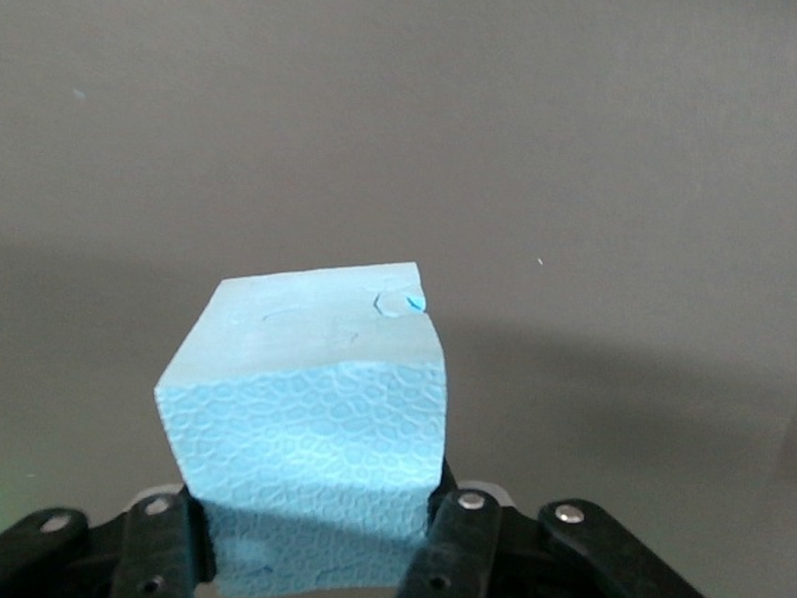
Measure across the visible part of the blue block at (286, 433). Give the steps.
Actual span ≈ 5.6 cm
Edges: (171, 444), (444, 419)
Span in pixels = √((444 - 171)² + (444 - 419)²) = 274 px
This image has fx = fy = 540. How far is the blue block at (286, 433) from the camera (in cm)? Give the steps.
Depth = focal length × actual span / span in pixels = 540 × 5.6 / 274 = 11.0 cm
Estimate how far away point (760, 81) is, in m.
0.422
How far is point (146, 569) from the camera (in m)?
0.089
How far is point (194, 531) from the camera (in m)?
0.117
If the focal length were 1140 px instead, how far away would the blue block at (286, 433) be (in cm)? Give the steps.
Depth = focal length × actual span / span in pixels = 1140 × 5.6 / 274 = 23.3 cm
